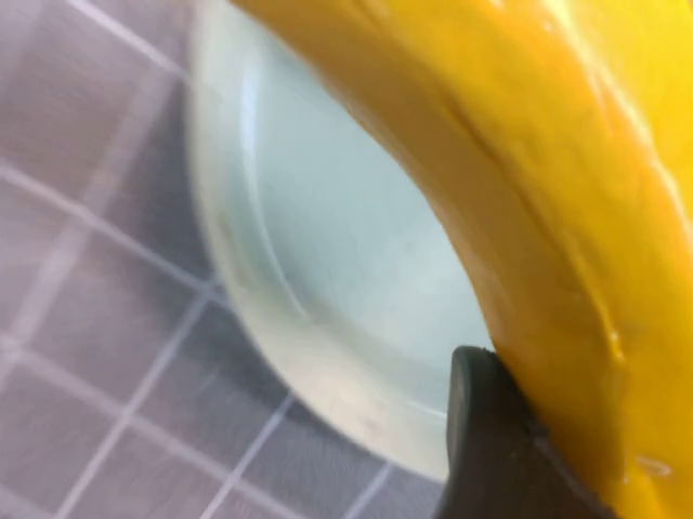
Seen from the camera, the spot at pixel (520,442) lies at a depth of 3.3 inches.
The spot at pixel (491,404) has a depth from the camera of 3.7 inches.
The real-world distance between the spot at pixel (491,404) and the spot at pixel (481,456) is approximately 0.6 inches.
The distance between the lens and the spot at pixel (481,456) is 3.1 inches.
